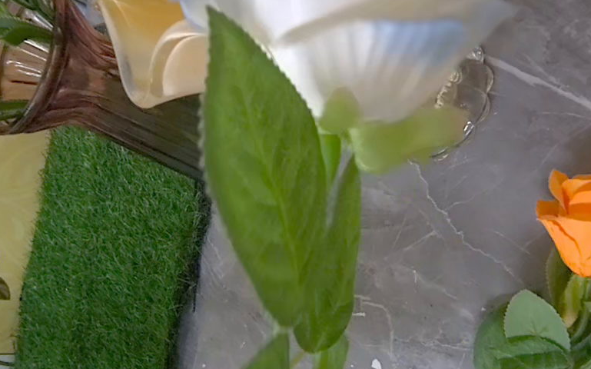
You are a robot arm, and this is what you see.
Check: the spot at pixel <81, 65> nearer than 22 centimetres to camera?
No.
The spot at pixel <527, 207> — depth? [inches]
13.0
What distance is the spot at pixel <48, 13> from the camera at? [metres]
0.340
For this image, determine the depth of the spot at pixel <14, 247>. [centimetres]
75.5
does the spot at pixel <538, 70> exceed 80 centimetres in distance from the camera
No.
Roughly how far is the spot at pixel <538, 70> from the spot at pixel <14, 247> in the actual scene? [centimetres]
70.1
